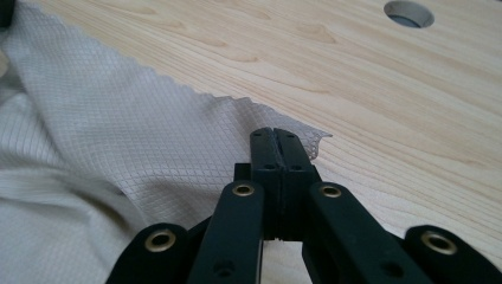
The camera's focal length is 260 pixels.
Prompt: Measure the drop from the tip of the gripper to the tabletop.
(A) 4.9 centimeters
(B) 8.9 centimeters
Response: (A) 4.9 centimeters

